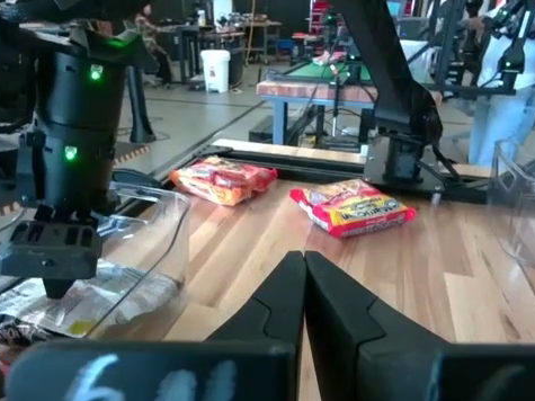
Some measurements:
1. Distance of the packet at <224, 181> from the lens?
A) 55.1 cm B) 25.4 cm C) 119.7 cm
A
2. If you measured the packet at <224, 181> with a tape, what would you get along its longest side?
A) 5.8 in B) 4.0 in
A
